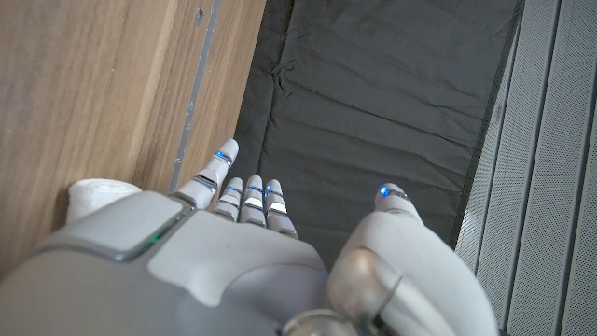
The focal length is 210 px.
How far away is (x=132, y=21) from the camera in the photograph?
0.447 ft

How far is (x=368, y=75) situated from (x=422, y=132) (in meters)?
0.261

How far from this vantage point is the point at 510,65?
1339 millimetres

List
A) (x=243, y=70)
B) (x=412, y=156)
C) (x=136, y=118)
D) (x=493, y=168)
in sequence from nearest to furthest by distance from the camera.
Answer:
(x=136, y=118)
(x=243, y=70)
(x=412, y=156)
(x=493, y=168)

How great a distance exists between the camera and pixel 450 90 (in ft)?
2.375

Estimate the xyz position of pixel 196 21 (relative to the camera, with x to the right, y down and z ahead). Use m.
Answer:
(-0.101, -0.144, 0.213)

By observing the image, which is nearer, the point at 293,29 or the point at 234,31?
the point at 234,31

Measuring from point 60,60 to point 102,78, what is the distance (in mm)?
24

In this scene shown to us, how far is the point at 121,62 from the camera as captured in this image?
13.5cm

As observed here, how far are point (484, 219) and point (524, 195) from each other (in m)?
0.241

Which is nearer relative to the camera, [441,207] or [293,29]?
[293,29]

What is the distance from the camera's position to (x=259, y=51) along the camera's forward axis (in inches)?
23.49

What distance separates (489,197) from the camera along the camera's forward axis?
4.377 ft

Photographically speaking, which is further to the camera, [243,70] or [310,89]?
[310,89]

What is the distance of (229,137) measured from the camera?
0.461 metres

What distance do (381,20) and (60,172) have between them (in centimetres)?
84.1

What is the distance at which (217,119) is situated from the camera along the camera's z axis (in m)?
0.350

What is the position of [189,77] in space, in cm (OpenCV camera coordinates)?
(-11.5, -9.7, 22.6)

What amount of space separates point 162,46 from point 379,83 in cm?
67.1

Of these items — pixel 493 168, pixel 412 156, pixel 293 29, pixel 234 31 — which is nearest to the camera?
pixel 234 31

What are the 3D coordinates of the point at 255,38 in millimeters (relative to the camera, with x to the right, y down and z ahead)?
(-92, -291, 484)

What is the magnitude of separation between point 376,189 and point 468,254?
1.191 meters

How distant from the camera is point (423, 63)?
0.708m
